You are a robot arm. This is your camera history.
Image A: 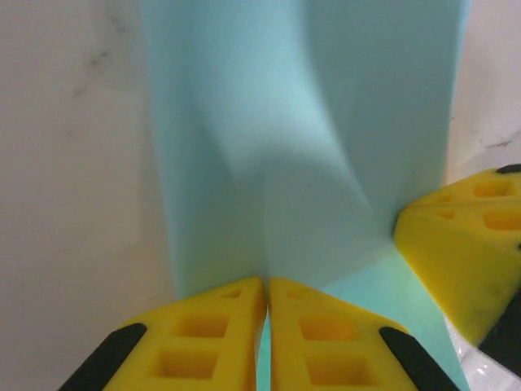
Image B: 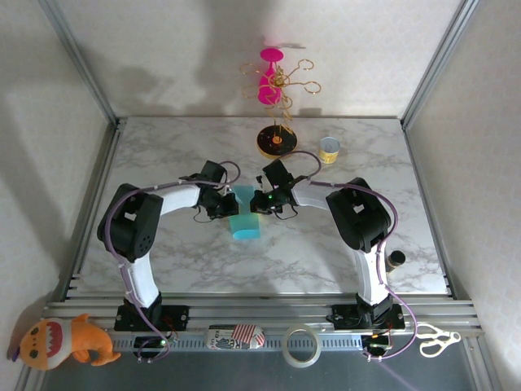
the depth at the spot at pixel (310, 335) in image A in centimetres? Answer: 7.0 centimeters.
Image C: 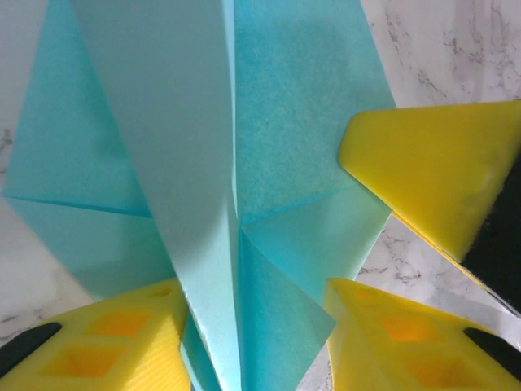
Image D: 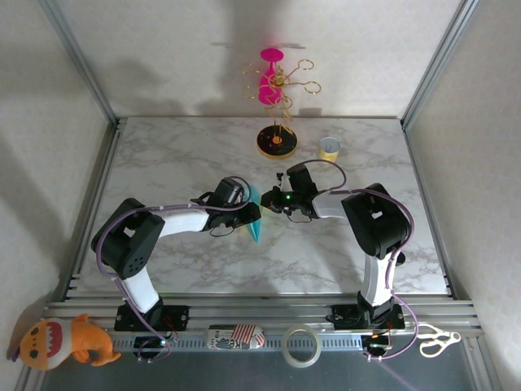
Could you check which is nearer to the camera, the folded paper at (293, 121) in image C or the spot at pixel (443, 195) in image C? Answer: The spot at pixel (443, 195) in image C.
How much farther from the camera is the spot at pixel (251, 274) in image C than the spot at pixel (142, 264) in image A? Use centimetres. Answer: 2.8 centimeters.
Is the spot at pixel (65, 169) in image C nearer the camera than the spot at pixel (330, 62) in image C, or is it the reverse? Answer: The spot at pixel (65, 169) in image C.
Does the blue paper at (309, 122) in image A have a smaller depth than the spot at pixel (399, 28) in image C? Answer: Yes.
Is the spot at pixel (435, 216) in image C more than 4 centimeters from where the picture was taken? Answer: Yes.
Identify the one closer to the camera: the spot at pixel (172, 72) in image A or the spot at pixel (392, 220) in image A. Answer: The spot at pixel (172, 72) in image A.
